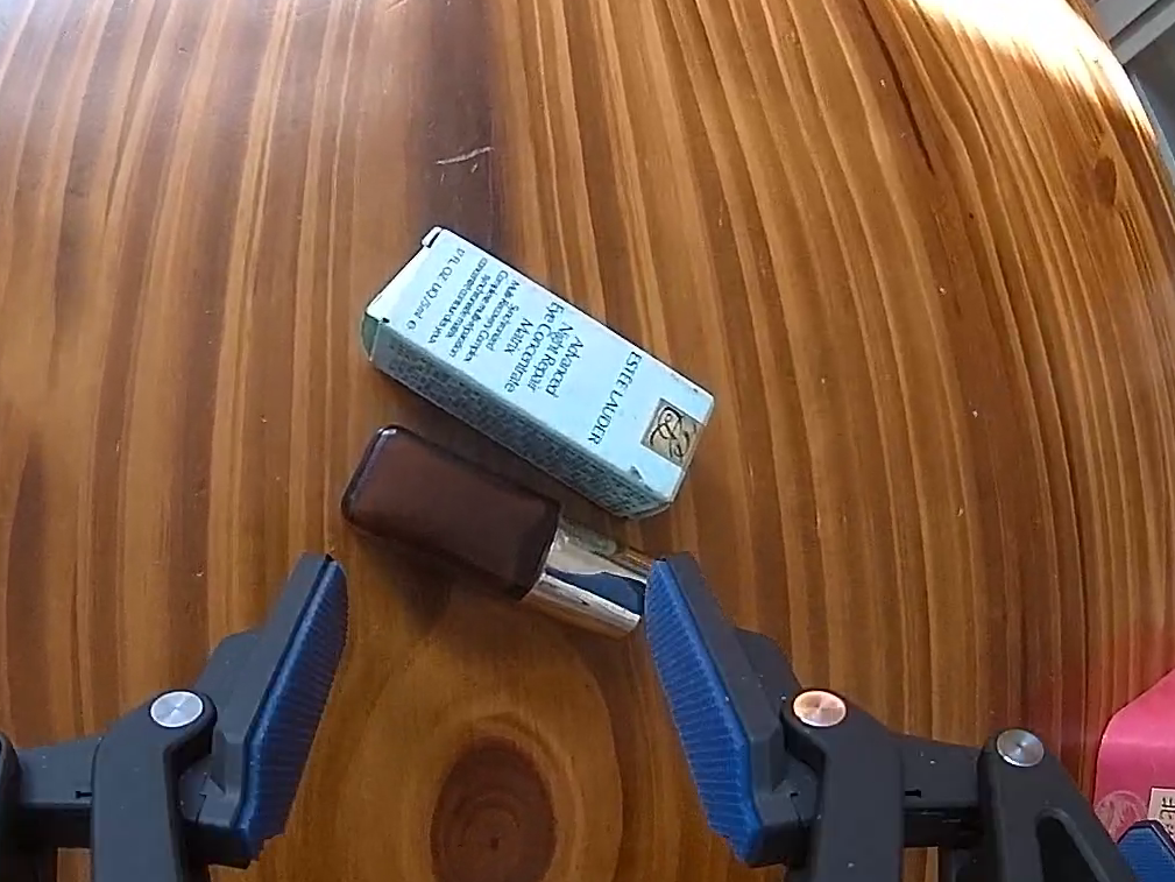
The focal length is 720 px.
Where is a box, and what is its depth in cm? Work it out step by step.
Pixel: (459, 325)
Endpoints: (389, 283), (686, 468)
Span in pixels = sqrt((686 - 389)^2 + (468 - 283)^2) = 350 px
True span ≈ 6.4 cm
Distance from the camera = focal length * true span / span in pixels = 720 * 6.4 / 350 = 13.2 cm
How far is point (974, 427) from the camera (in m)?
0.18
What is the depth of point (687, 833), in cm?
13.2
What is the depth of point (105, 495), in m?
0.13
